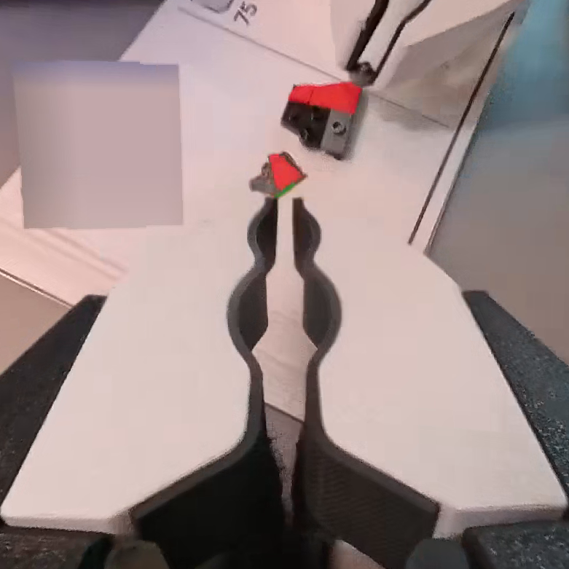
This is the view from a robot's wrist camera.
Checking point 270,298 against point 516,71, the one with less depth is point 270,298.
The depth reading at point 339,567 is 15.6 cm.
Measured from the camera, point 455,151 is 20.9 cm away.
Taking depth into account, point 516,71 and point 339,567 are 19.0 cm apart.
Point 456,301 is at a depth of 9.3 cm.
